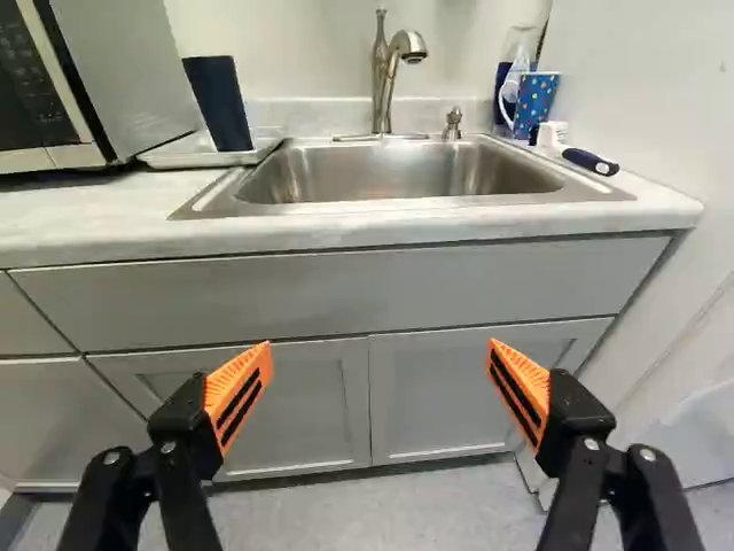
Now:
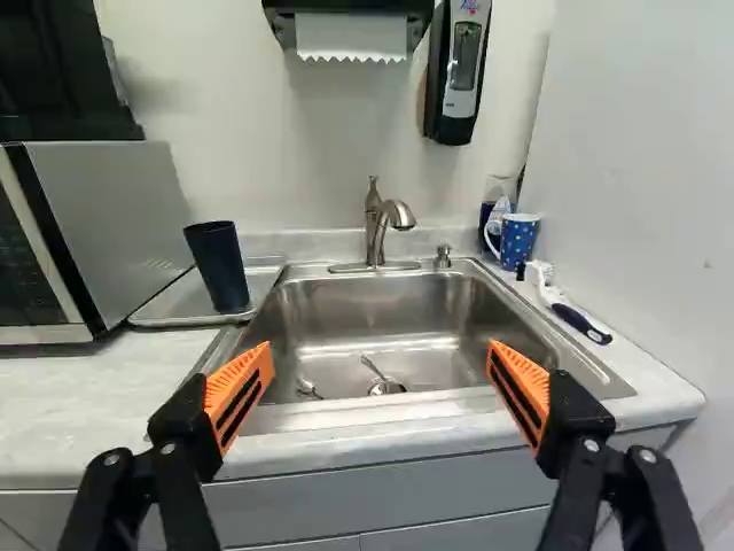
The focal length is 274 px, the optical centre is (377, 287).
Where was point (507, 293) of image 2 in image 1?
[518, 152]
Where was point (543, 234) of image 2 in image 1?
[561, 91]
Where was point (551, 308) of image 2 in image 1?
[561, 156]
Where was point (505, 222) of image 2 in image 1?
[522, 79]
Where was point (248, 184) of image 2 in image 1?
[243, 39]
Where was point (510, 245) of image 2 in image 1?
[526, 107]
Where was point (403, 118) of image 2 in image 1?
out of view
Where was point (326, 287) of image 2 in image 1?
[329, 156]
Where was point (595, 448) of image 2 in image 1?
on the gripper
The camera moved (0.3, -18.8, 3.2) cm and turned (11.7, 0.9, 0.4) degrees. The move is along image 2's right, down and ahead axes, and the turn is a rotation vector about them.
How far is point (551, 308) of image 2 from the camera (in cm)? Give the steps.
In image 1: (561, 156)
Lens distortion: small
Without the rotation = (561, 156) rotated by (-11.7, -0.9, -0.4) degrees = (541, 219)
Disparity in y = 219 − 308 = -89 px
Pixels from centre = 219 − 287 = -68 px
Depth = (focal length × move down − pixels from centre × move ahead) ÷ disparity = (274 × (-18.8) − (-68) × 3.2) ÷ (-89) = (-5151.2 − (-217.6)) ÷ (-89) = -4933.6 ÷ (-89) = 55.4 cm
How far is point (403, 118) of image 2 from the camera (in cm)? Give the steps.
In image 1: out of view, so can't triangulate
Depth by eye ≈ 71.3 cm
